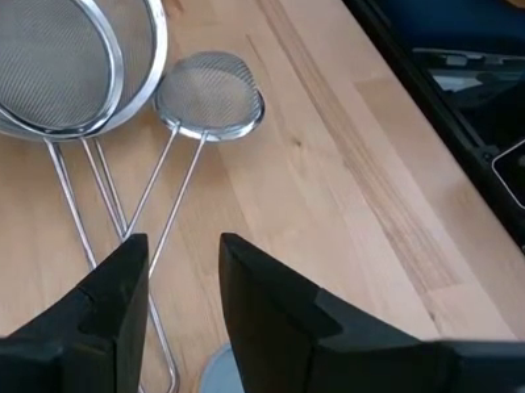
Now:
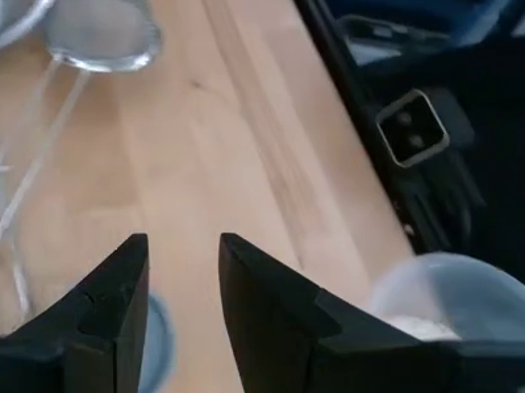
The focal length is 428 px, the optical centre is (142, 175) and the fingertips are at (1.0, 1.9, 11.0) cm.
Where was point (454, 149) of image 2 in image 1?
out of view
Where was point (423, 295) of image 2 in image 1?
out of view
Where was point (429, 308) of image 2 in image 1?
out of view
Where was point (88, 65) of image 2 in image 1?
[203, 134]
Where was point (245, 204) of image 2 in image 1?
[362, 255]
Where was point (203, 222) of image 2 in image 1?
[323, 276]
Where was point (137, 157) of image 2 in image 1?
[252, 216]
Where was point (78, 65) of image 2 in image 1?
[193, 135]
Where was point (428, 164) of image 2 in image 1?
out of view
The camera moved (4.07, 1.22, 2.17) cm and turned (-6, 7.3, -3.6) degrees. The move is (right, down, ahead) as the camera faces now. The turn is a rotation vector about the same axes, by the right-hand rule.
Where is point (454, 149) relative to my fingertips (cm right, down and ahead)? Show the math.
Match in image 1: out of view, so can't triangulate
Depth by eye ≈ 27.9 cm
Right of the camera ≈ 20.7 cm
Down from the camera ≈ -1.8 cm
Offset = (right, down, depth) - fingertips = (20.7, -1.8, 27.9) - (1.0, 1.9, 11.0) = (19.7, -3.7, 16.9) cm
Between the fingers? no
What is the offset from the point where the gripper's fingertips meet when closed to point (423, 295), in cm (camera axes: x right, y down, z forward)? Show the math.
Match in image 1: out of view, so can't triangulate
Depth by eye ≈ 25.4 cm
Right of the camera ≈ 16.9 cm
Down from the camera ≈ 7.2 cm
Offset = (right, down, depth) - fingertips = (16.9, 7.2, 25.4) - (1.0, 1.9, 11.0) = (15.9, 5.3, 14.4) cm
Between the fingers? no
